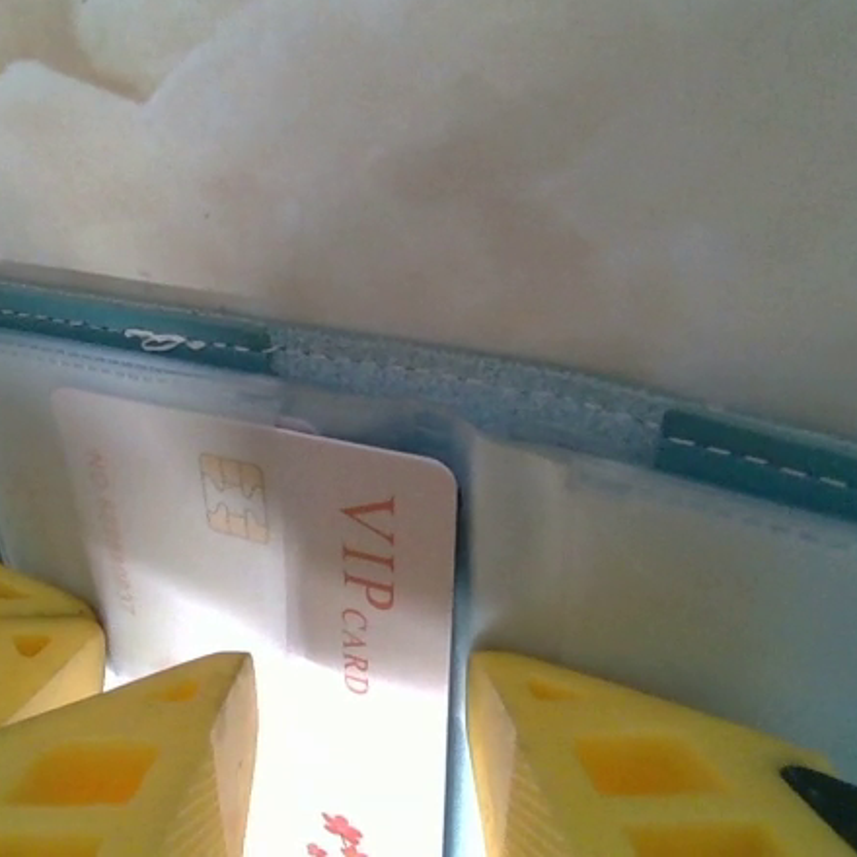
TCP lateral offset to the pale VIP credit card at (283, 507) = 1 centimeter to the left
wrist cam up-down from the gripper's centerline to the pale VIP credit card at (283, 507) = 2 centimeters up
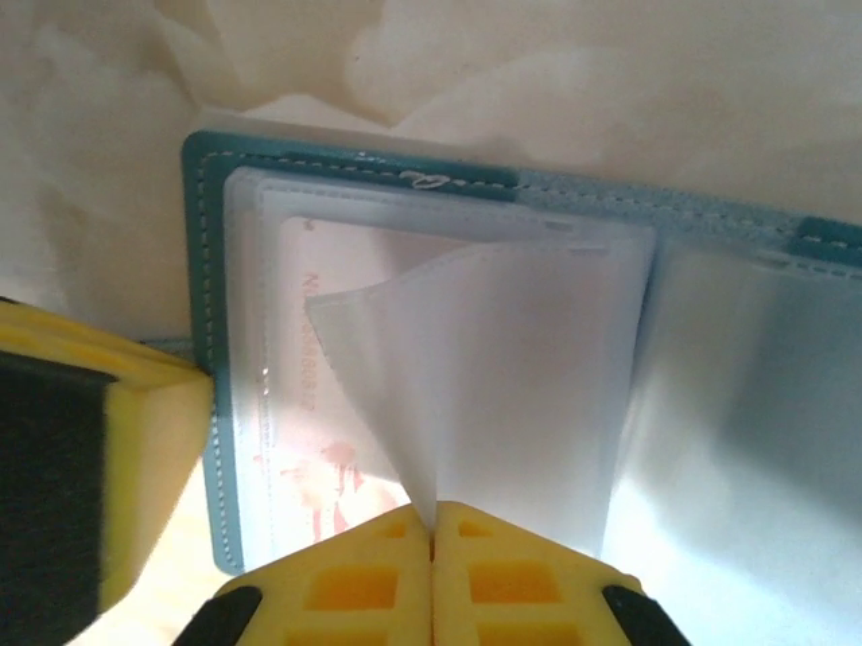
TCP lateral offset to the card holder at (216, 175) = 4 centimeters to the left
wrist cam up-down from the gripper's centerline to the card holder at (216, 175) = 6 centimeters up
